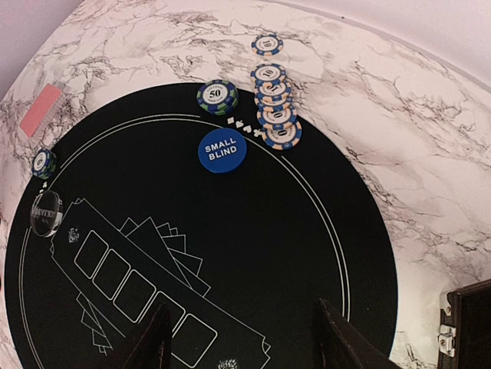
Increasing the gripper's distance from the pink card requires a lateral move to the right.
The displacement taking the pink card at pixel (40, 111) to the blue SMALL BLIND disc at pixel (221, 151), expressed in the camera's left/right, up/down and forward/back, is 12 inches to the right, 3 inches down and 3 inches back.
